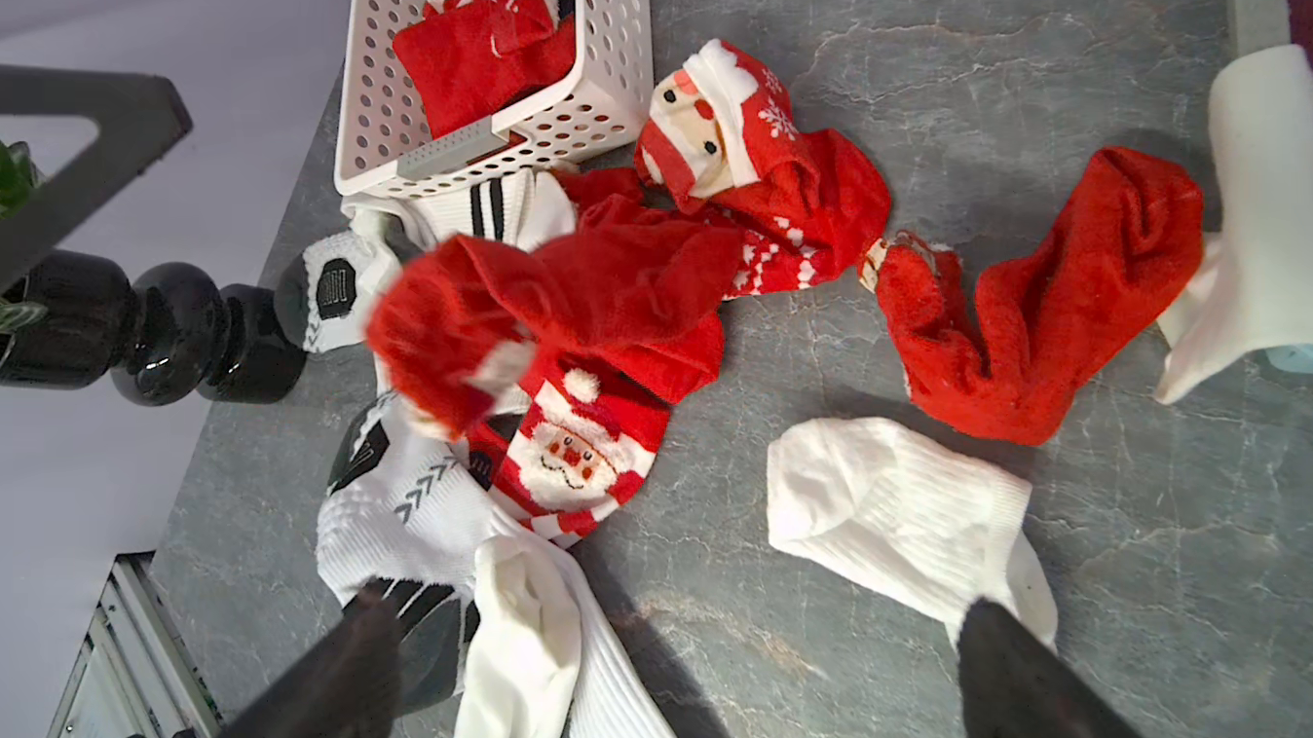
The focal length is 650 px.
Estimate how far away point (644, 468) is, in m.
0.35
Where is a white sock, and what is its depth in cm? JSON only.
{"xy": [904, 514], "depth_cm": 26.3}
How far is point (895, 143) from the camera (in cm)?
32.0
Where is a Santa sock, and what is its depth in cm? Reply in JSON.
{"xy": [1067, 303], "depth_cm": 22.4}
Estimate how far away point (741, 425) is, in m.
0.33
